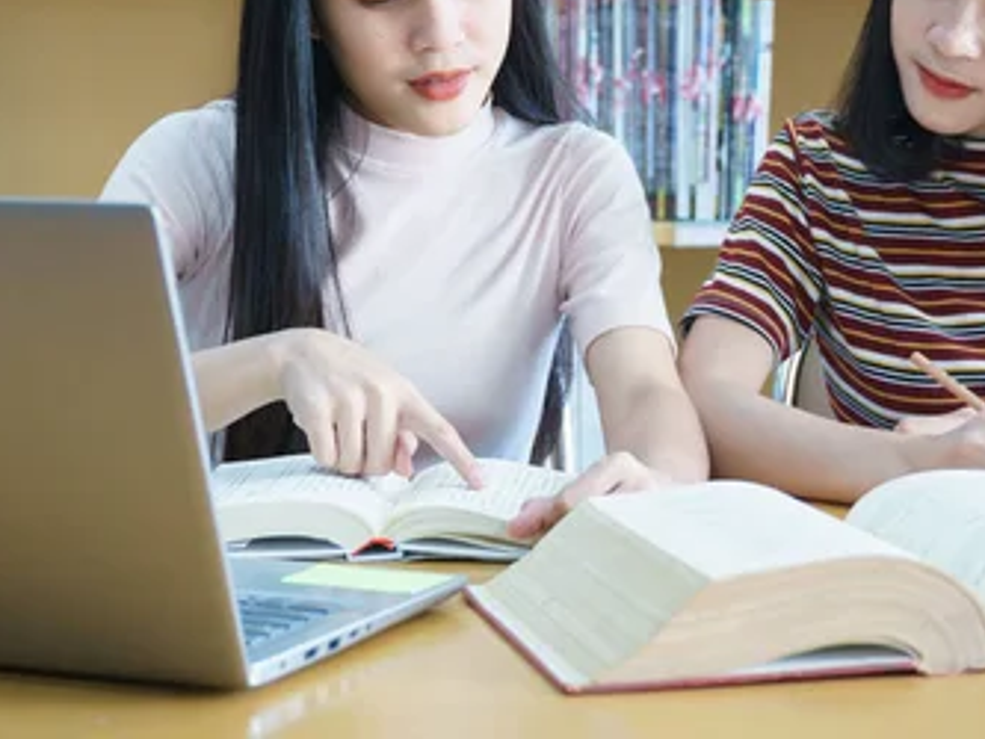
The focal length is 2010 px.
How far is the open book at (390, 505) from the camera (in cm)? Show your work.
Opposite edges: (210, 480), (565, 485)
Actual span ≈ 17.9 cm
Span in the image = √((565 − 210)² + (485 − 480)²) = 355 px
Distance from the camera = focal length × actual span ÷ span in the image = 2010 × 17.9 ÷ 355 = 101.3 cm
